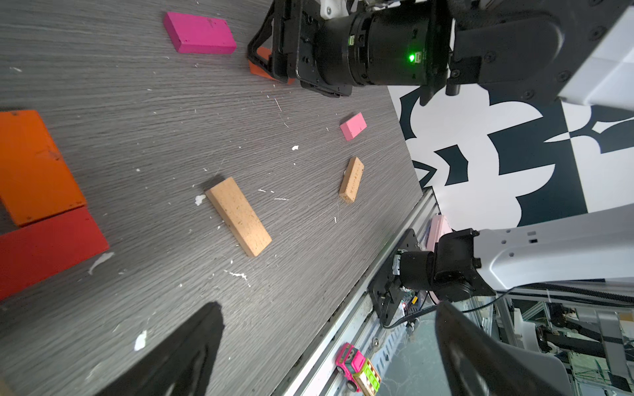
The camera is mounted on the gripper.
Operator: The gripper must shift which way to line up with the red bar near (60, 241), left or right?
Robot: left
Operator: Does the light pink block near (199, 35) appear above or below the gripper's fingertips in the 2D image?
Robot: above
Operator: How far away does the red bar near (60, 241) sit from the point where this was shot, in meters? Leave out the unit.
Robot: 0.132
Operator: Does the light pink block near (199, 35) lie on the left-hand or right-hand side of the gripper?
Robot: left
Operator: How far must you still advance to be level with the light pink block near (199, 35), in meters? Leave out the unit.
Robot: 0.199
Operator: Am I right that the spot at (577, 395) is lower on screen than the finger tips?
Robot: yes
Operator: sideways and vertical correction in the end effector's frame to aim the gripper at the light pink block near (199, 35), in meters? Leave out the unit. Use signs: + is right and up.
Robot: -0.123, 0.118
